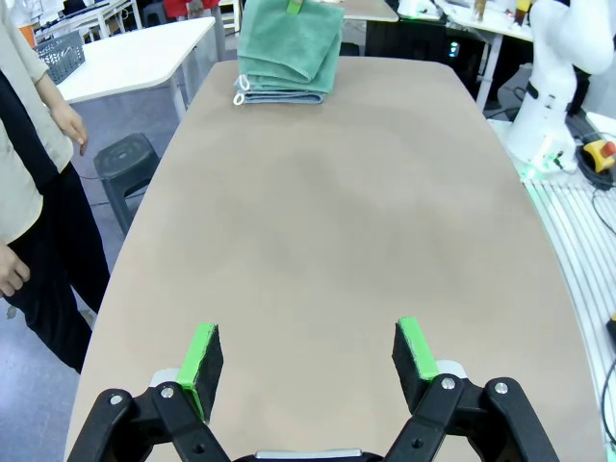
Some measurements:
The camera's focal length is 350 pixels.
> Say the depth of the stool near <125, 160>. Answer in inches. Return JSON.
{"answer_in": 51.6}
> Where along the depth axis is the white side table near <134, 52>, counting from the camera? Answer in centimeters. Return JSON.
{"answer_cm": 96.9}
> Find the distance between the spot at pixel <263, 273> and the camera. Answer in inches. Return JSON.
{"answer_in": 15.8}
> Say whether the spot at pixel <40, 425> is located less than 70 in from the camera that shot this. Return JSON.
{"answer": true}
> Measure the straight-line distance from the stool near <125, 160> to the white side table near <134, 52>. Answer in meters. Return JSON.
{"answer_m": 0.490}
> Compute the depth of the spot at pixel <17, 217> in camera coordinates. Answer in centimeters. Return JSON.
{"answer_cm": 50.9}
